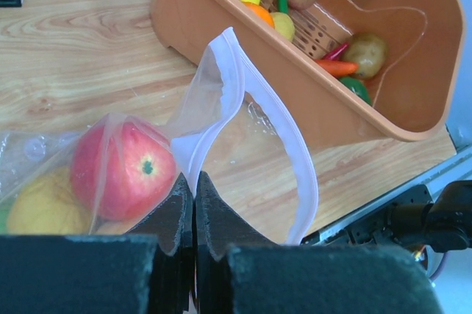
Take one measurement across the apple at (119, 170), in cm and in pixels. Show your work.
True size ≈ 8.0 cm
Endpoints: (85, 205), (158, 132)
Size in the image = √((158 - 85)² + (205 - 132)²) = 103 px
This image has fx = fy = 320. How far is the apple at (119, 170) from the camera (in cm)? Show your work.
Distance = focal length · true size / size in the image = 320 · 8.0 / 103 = 24.9 cm
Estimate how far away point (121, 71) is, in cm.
41.1
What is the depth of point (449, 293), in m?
0.527
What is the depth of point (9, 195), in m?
0.330
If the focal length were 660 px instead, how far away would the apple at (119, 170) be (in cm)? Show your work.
Distance = focal length · true size / size in the image = 660 · 8.0 / 103 = 51.3 cm
